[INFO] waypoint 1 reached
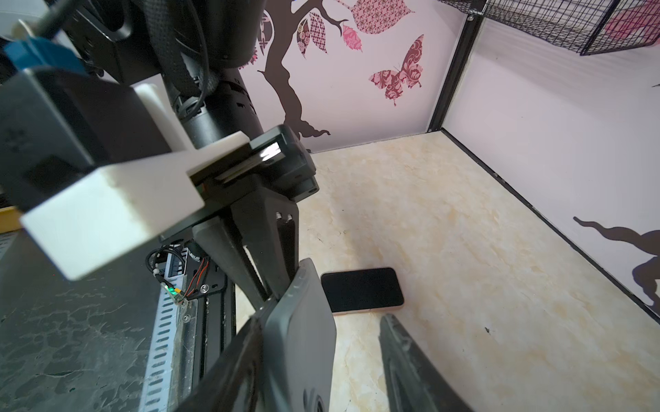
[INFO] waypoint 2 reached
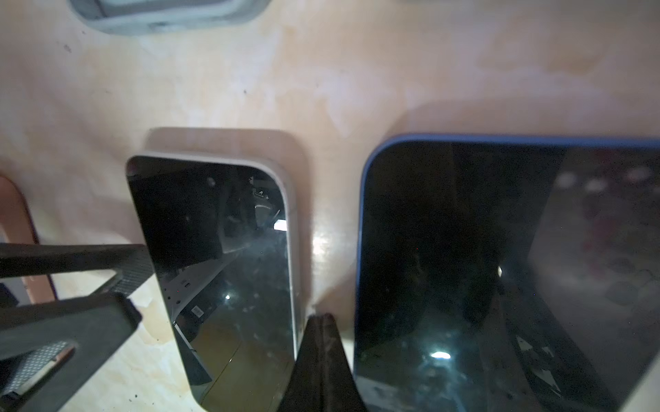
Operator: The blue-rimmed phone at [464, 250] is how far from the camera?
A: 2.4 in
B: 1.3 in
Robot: A
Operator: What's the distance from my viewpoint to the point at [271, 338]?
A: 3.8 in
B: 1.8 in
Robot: A
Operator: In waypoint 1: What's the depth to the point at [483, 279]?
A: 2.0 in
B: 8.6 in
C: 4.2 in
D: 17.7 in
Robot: D
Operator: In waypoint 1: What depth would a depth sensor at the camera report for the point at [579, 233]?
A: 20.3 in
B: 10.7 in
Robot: A
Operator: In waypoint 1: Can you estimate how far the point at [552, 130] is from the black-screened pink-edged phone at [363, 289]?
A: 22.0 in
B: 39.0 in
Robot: A
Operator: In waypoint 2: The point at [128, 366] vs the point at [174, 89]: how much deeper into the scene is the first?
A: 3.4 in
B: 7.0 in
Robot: A
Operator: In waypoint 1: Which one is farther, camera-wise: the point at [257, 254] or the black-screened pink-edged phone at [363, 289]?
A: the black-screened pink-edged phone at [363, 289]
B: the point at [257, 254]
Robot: A
